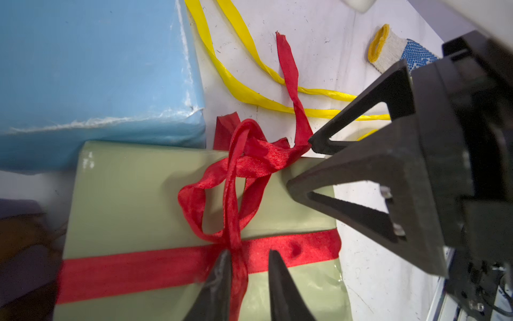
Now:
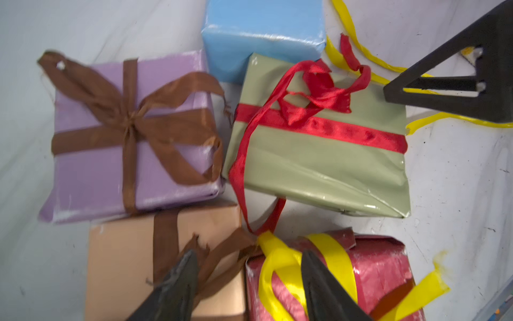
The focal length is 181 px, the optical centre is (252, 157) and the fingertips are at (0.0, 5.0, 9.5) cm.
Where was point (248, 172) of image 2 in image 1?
out of view
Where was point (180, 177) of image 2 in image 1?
out of view
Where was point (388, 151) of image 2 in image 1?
[322, 263]
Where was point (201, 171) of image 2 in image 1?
out of view
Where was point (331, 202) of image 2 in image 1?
out of view
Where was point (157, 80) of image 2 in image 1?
out of view
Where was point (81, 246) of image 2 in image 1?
out of view
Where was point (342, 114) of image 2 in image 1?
[254, 222]
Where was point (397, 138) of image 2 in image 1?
[328, 237]
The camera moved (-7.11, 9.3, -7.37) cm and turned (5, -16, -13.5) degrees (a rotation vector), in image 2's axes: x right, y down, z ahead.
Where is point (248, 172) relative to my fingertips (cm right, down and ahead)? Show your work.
In image 1: out of view, so can't triangulate
Depth ≈ 16.5 cm
Right of the camera = (x - centre x) × depth / focal length = (248 - 252) × 16.5 / 181 = -0.4 cm
Down from the camera = (y - centre y) × depth / focal length = (172 - 157) × 16.5 / 181 = 1.4 cm
From the fingertips = (right, down, depth) - fingertips = (-0.4, 1.4, 16.5) - (0.0, 5.0, 9.5) = (-0.4, -3.6, 7.0) cm
Is that point where the fingertips would close? no
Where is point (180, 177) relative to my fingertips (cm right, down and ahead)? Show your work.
In image 1: out of view, so can't triangulate
Depth ≈ 14.5 cm
Right of the camera = (x - centre x) × depth / focal length = (180 - 252) × 14.5 / 181 = -5.8 cm
Down from the camera = (y - centre y) × depth / focal length = (177 - 157) × 14.5 / 181 = 1.6 cm
From the fingertips = (right, down, depth) - fingertips = (-5.8, 1.6, 14.5) - (0.0, 5.0, 9.5) = (-5.8, -3.4, 5.0) cm
Is that point where the fingertips would close? no
